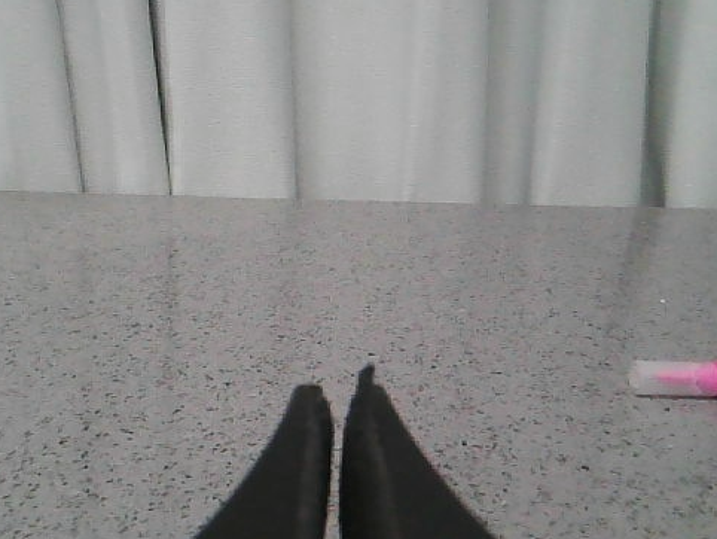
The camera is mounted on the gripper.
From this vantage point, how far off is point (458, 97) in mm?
586
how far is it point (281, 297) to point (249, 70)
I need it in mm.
233
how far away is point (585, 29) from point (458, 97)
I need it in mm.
109
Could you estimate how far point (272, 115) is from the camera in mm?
594
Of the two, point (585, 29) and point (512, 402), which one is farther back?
point (585, 29)
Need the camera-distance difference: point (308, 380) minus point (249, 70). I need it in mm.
-234
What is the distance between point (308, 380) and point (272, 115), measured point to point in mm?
312
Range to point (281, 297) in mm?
428
